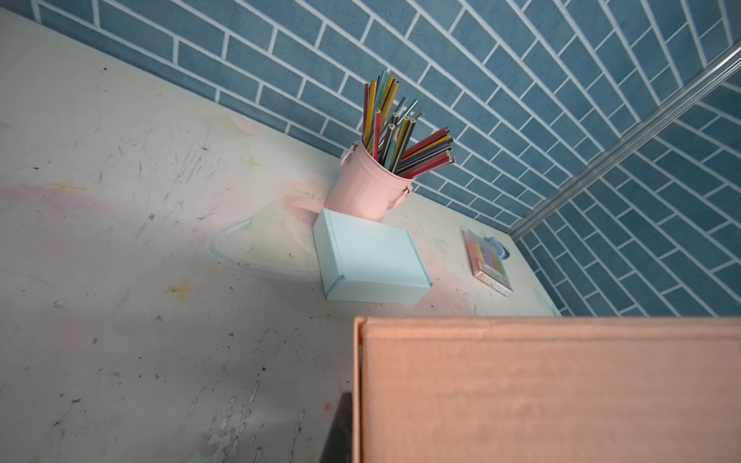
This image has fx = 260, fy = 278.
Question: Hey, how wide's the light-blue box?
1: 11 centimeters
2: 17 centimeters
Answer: 1: 11 centimeters

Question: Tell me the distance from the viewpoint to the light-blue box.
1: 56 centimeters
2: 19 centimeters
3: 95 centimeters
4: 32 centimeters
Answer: 4: 32 centimeters

